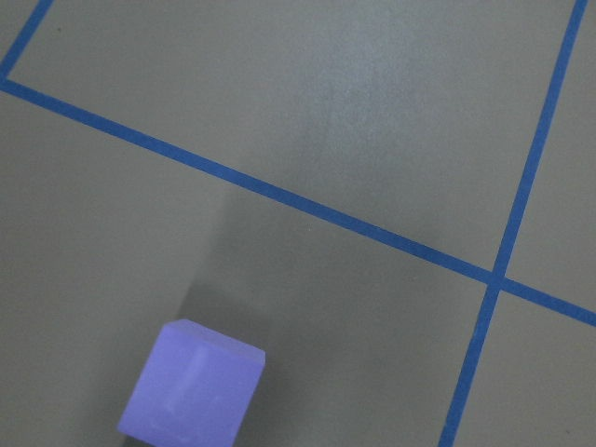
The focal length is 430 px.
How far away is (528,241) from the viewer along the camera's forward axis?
1.068 ft

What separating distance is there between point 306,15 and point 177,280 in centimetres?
23.1

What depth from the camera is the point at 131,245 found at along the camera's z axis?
30.3 cm

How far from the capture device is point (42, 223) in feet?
0.989

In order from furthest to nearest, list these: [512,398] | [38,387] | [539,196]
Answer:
[539,196], [512,398], [38,387]

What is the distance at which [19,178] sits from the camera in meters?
0.306

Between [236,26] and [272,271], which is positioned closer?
[272,271]

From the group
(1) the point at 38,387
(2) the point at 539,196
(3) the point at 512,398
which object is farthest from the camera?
(2) the point at 539,196

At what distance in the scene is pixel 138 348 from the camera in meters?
0.292

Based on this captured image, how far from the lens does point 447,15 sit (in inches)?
13.94

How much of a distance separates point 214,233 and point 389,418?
0.178 metres

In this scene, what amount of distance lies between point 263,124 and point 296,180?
0.050m

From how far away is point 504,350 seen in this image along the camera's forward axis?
0.310 metres

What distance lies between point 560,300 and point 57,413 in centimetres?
36.2

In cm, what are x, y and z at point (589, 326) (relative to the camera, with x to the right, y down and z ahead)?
(21.7, 7.8, 31.8)

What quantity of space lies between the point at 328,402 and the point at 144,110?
0.249m

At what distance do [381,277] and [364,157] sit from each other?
3.57 inches

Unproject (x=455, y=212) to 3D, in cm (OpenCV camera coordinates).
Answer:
(11.9, -0.7, 32.5)

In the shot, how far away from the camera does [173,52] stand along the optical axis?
33.1cm

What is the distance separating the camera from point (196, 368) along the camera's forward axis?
0.235 m

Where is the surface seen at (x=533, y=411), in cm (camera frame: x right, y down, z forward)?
(16.7, 13.5, 30.4)

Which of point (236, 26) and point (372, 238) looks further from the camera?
point (236, 26)

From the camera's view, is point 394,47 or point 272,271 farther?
point 394,47
